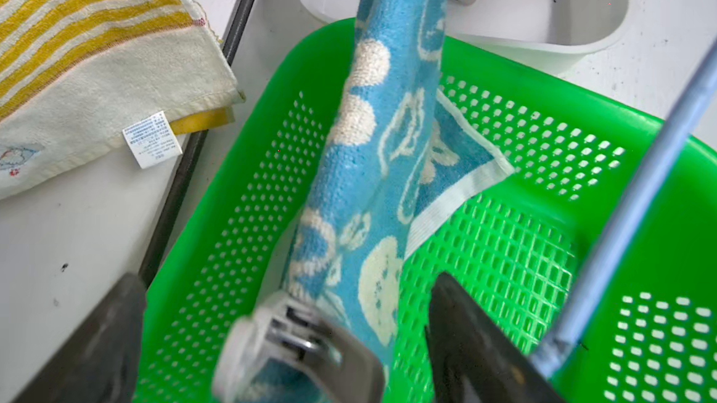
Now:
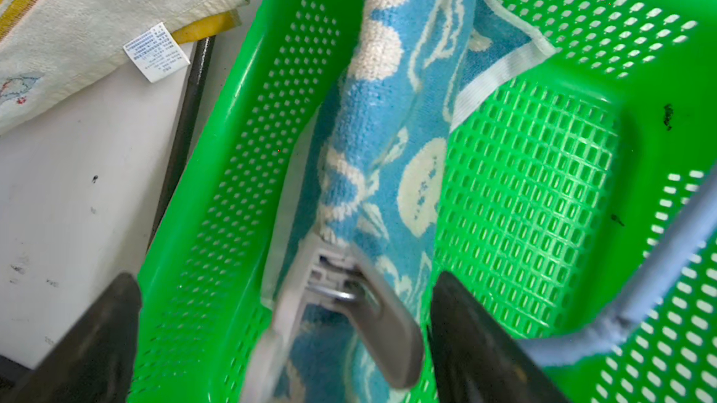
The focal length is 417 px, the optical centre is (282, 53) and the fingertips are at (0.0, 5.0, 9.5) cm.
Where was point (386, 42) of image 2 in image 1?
[362, 113]
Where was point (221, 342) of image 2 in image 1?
out of view
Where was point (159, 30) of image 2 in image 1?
[159, 118]
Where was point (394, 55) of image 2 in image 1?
[369, 126]
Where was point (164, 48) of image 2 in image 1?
[160, 135]
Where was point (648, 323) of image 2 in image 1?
out of view
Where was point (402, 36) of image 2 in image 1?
[376, 112]
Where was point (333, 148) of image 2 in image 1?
[309, 207]
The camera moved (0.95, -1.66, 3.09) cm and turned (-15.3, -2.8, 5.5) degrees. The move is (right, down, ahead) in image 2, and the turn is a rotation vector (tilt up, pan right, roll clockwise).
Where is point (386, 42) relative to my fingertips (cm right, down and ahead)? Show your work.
Same point in image 1: (362, 113)
Lens distortion: small, but non-square pixels can throw off triangulation
Depth by eye: about 10.4 cm
Right of the camera = (x - centre x) * depth / focal length = (386 - 282) * 10.4 / 417 = 2.6 cm
Down from the camera = (y - centre y) * depth / focal length = (42 - 53) * 10.4 / 417 = -0.3 cm
Offset = (right, down, depth) - fingertips = (2.6, -0.3, 10.4) - (0.0, 5.0, 9.5) = (2.6, -5.3, 0.9) cm
Between the fingers? no
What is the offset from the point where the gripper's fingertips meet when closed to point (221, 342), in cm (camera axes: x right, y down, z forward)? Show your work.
Same point in image 1: out of view, so can't triangulate
Depth by eye: about 29.0 cm
Right of the camera: about -4.3 cm
Down from the camera: about 18.9 cm
Offset = (right, down, depth) - fingertips = (-4.3, 18.9, 29.0) - (0.0, 5.0, 9.5) = (-4.3, 13.9, 19.5) cm
Between the fingers? no
